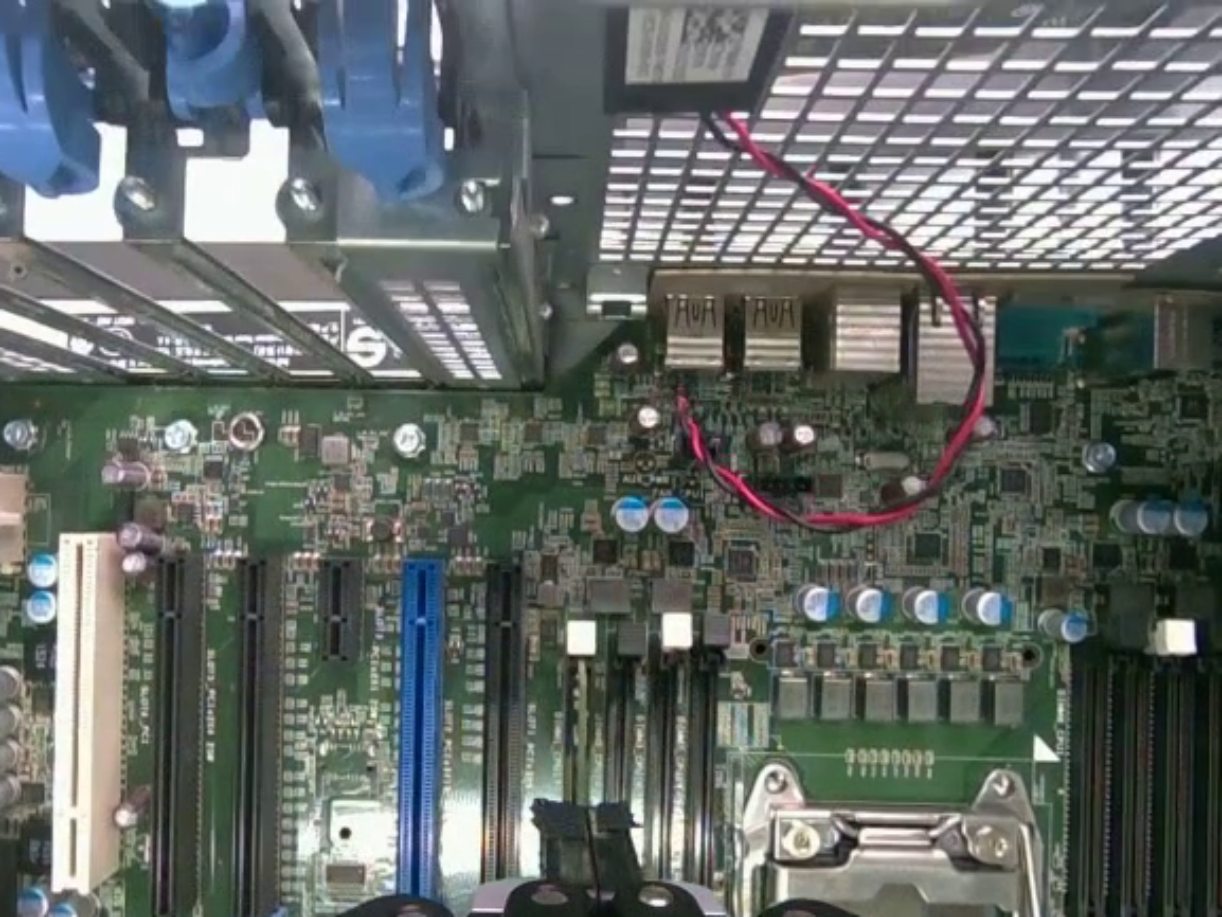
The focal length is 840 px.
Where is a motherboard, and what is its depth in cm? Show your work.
Pixel: (414, 615)
Edges: (23, 690), (1077, 664)
Size in the image = sqrt((1077 - 23)**2 + (690 - 664)**2) = 1054 px
Real size ~ 26.5 cm
Distance = focal length * real size / size in the image = 840 * 26.5 / 1054 = 21.1 cm
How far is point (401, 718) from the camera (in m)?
0.20
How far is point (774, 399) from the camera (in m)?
0.21
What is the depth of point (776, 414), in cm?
20.7
